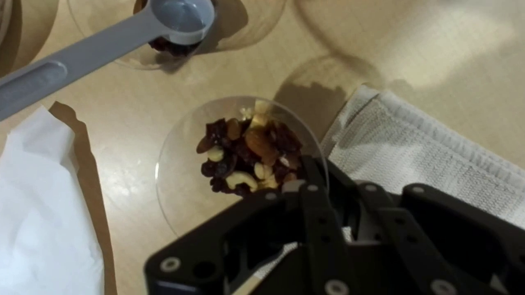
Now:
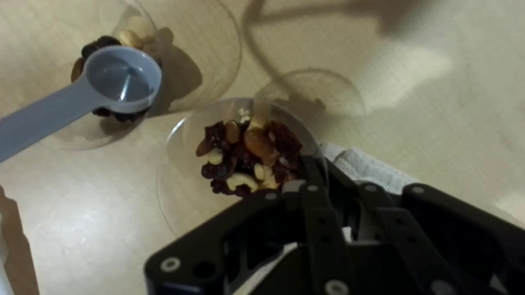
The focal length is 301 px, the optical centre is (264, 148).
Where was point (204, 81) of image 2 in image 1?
[250, 21]
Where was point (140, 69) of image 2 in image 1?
[194, 5]
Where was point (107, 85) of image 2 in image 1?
[167, 16]
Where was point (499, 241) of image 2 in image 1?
on the gripper
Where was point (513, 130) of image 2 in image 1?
out of view
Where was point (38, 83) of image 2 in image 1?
[103, 18]
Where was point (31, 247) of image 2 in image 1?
[97, 164]
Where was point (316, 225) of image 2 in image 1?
on the gripper
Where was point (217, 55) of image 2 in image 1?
out of view
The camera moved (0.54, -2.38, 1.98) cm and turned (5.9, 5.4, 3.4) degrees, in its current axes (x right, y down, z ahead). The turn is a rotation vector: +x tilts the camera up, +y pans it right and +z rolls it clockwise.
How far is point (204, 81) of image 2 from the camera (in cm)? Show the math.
In image 1: (250, 21)
Lens distortion: small
Without the rotation = (250, 21) rotated by (-5.9, -5.4, -3.4) degrees = (216, 57)
Shift in y = 57 − 81 = -24 px
Pixels from centre = 57 − 148 = -91 px
Depth = (focal length × move down − pixels from centre × move ahead) / shift = (301 × (-2.38) − (-91) × 1.98) / (-24) = (-716.38 − (-180.18)) / (-24) = -536.2 / (-24) = 22.3 cm
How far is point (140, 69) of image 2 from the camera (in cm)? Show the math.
In image 1: (194, 5)
Lens distortion: small
Without the rotation = (194, 5) rotated by (-5.9, -5.4, -3.4) degrees = (160, 43)
Shift in y = 43 − 69 = -26 px
Pixels from centre = 43 − 148 = -105 px
Depth = (focal length × move down − pixels from centre × move ahead) / shift = (301 × (-2.38) − (-105) × 1.98) / (-26) = (-716.38 − (-207.9)) / (-26) = -508.48 / (-26) = 19.6 cm
